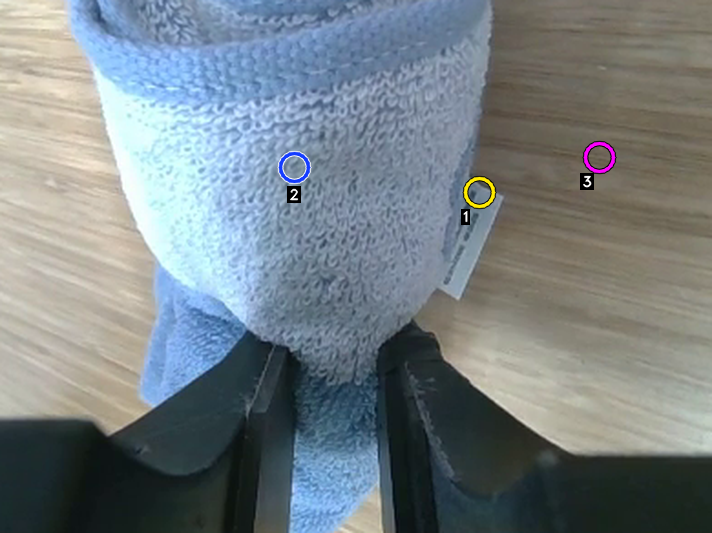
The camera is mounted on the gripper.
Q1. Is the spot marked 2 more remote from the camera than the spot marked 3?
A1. no

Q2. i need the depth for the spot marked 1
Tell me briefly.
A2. It's 5.4 inches away.

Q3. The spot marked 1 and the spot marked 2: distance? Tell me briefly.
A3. Best guess: 2.3 inches.

